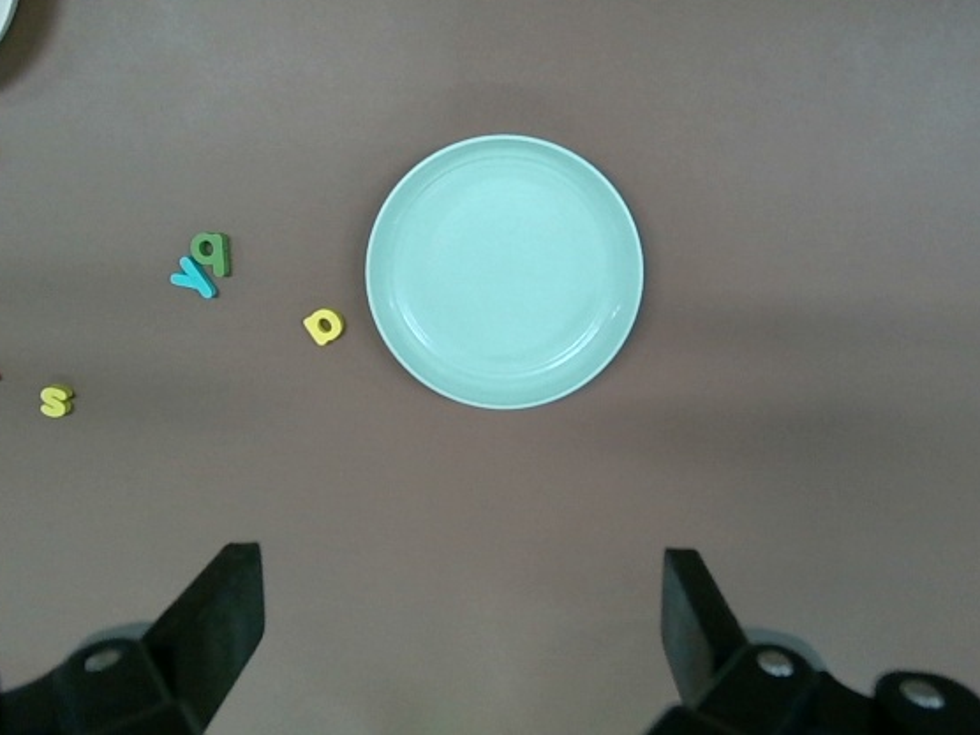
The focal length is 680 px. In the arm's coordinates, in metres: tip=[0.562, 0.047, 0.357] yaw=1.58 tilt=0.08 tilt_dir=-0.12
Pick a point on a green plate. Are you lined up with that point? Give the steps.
Green plate: pixel (503, 268)
Spot straight below the gripper: (499, 301)
Error right in the image ≈ 0.003 m
Error up in the image ≈ 0.024 m
Image right, in the arm's axes = (cos(yaw), sin(yaw)) = (cos(1.58), sin(1.58)) = (-0.009, 1.000)
Image up, in the arm's axes = (-sin(yaw), cos(yaw)) = (-1.000, -0.009)
Move = error right × image right + error up × image up = 0.003 × (-0.009, 1.000) + 0.024 × (-1.000, -0.009) = (-0.024, 0.003) m
Goal = tip + move = (0.562, 0.047) + (-0.024, 0.003) = (0.538, 0.050) m
Distance to move = √((-0.024)² + 0.003²) = 0.024 m
Lined up (within 0.02 m)? 0.024 ≥ 0.02, so no
